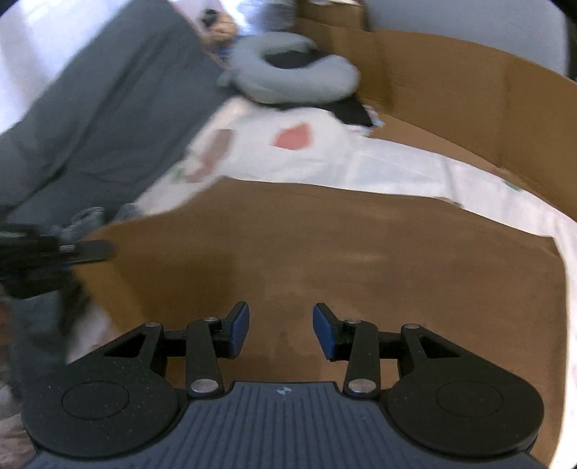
Along the camera's viewing axis, the grey neck pillow seen at (295,72) is 45.4 cm out.
The photo places pixel (395,116) at a depth of 54.3 cm.
Comparing how far pixel (432,261) and pixel (90,93) are from the camera, the farther is pixel (90,93).
The estimated depth of pixel (409,444) from the camera is 3.7 cm.
The distance between the lens and pixel (450,210) is 29.9 cm.
The 3D distance between pixel (432,261) and pixel (90,93) comes to 68.5 cm.
In camera coordinates, pixel (378,271) has a depth of 28.9 cm.
